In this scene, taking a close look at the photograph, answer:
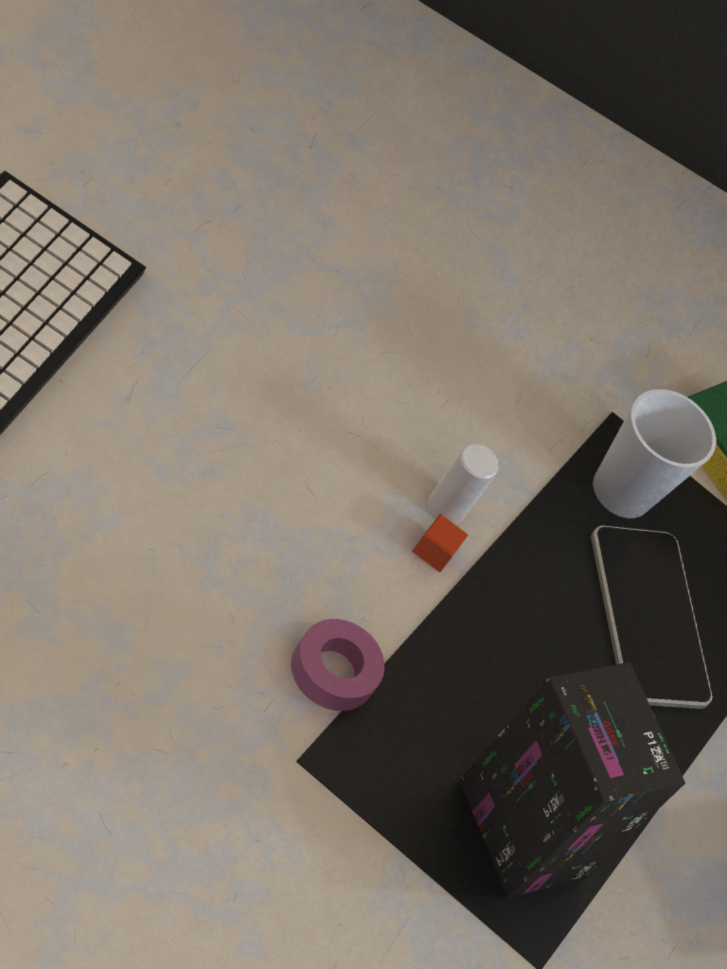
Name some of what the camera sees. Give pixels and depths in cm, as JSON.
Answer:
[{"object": "cylinder", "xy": [463, 483], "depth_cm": 167.0}]

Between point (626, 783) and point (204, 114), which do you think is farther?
point (204, 114)

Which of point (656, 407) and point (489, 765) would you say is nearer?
point (489, 765)

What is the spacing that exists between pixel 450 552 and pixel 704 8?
0.554 meters

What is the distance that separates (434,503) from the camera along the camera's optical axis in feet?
5.592

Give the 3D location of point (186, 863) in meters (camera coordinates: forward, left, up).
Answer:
(1.481, 0.114, -0.245)

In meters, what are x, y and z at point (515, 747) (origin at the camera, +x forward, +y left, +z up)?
(1.518, -0.100, -0.174)

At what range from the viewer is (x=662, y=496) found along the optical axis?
1.750 m

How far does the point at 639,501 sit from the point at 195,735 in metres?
0.418

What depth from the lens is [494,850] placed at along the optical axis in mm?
1558

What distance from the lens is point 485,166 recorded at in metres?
1.938

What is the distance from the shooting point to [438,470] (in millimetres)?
1737

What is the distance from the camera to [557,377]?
183.4cm

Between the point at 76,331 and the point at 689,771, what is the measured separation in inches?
21.59

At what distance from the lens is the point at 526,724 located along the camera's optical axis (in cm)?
150.2

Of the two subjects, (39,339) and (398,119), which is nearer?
(39,339)

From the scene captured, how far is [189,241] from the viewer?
1.774m

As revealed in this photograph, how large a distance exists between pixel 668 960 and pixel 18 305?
0.654 meters
